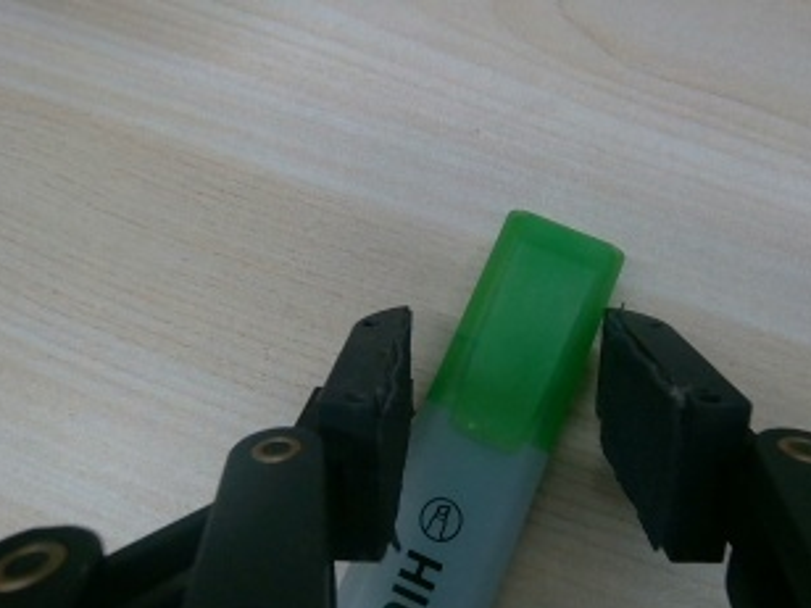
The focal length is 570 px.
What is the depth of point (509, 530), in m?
0.10
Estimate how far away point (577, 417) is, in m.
0.11
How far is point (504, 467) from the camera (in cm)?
9.9
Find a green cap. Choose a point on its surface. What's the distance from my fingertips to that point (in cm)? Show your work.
Where the fingertips would meet: pixel (502, 348), depth: about 11.2 cm
Green cap: pixel (514, 361), depth: about 10.2 cm
Forward = object depth - fingertip depth = 10.2 - 11.2 = -1.0 cm
Right of the fingertips: about 0.1 cm
Down from the fingertips: about 0.2 cm
Distance = sqrt(forward^2 + right^2 + down^2) = sqrt((-1.0)^2 + 0.1^2 + 0.2^2) = 1.0 cm
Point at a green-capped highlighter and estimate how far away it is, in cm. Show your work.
Location: (491, 417)
Opposite edges: (421, 413), (541, 467)
Size in pixels = sqrt((541 - 421)^2 + (467 - 413)^2) = 132 px
Physical size: about 2.3 cm
Distance from the camera = focal length * physical size / size in pixels = 570 * 2.3 / 132 = 9.9 cm
